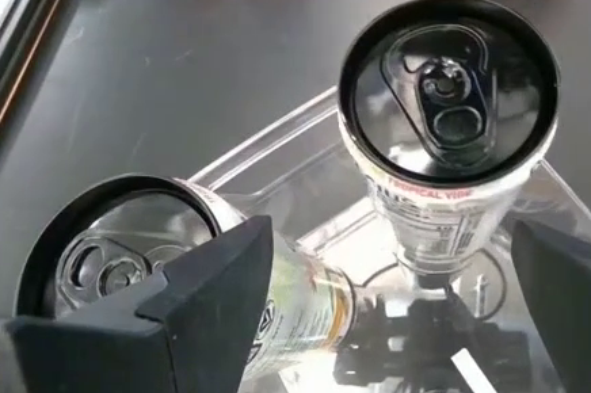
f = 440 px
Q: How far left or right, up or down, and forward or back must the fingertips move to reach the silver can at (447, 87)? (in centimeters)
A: right by 1.3 cm, up by 3.6 cm, forward by 1.0 cm
